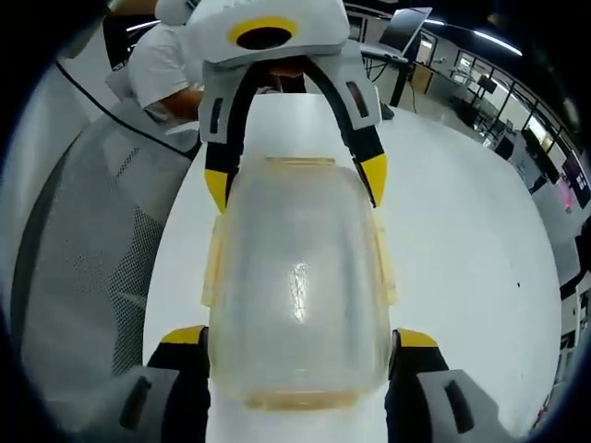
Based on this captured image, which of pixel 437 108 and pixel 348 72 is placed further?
pixel 437 108

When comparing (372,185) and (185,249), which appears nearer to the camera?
(372,185)

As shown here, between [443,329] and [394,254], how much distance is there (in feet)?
0.370

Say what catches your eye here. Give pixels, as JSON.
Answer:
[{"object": "grey mesh chair", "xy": [83, 240]}]

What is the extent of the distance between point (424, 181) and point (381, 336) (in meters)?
0.273

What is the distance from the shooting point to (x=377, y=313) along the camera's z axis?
105 mm

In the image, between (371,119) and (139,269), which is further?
(139,269)

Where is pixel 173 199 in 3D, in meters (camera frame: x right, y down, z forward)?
(-0.186, -0.054, 0.248)

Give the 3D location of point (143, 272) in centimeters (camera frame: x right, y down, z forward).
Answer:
(-20.1, 4.9, 19.5)

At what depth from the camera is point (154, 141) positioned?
0.214 meters

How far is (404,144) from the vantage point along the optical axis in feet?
1.009

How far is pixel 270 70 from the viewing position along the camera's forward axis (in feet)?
0.331

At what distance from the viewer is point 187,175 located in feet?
0.838

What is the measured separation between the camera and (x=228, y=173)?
0.132 metres

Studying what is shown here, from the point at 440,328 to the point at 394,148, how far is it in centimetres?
30.1

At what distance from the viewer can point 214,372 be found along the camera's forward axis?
8.7 cm

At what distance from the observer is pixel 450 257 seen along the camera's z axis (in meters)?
0.198

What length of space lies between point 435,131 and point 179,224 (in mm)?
598
